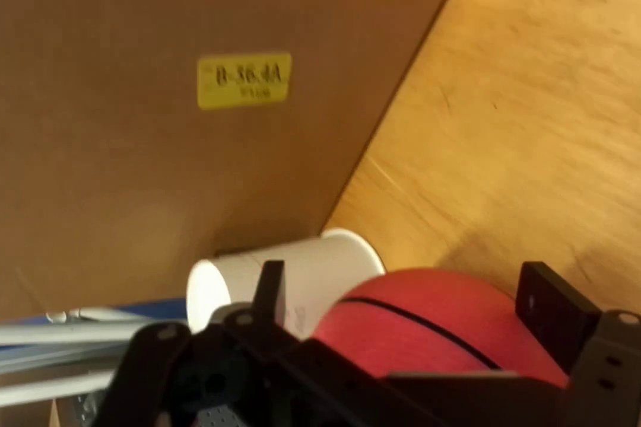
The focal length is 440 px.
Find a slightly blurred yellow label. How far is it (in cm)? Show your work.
Pixel: (244, 82)
Edges: (196, 83), (289, 78)
Size in the image = sqrt((289 - 196)**2 + (83 - 78)**2) = 93 px
Physical size ~ 4.8 cm
Depth = focal length * physical size / size in the image = 440 * 4.8 / 93 = 22.7 cm
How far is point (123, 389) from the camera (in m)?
0.09
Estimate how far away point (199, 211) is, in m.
0.25
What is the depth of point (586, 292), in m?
0.20
